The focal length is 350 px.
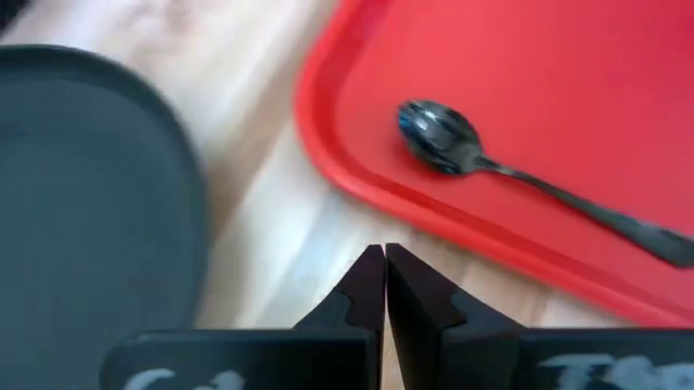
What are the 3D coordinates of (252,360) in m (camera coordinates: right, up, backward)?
(-0.010, -0.017, -0.036)

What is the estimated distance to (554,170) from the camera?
0.201m

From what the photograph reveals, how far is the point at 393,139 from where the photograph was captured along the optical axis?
21.2cm

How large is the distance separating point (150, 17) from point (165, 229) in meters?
0.161

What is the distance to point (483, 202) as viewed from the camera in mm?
197

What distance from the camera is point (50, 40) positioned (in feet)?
0.802

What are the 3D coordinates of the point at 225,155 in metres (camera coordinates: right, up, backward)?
(-0.077, 0.027, -0.215)

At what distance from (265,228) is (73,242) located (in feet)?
0.359

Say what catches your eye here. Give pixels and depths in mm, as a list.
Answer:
- spoon [521, 178]: 198 mm

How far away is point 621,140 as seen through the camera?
205 mm

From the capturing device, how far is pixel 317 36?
0.237 meters

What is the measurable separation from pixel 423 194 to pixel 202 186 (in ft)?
0.396

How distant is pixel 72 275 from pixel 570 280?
0.854 ft

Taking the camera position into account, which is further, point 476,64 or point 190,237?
point 476,64

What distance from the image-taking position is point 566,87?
21.7 centimetres

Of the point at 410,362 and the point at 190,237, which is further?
the point at 190,237

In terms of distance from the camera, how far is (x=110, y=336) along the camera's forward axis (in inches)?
7.14
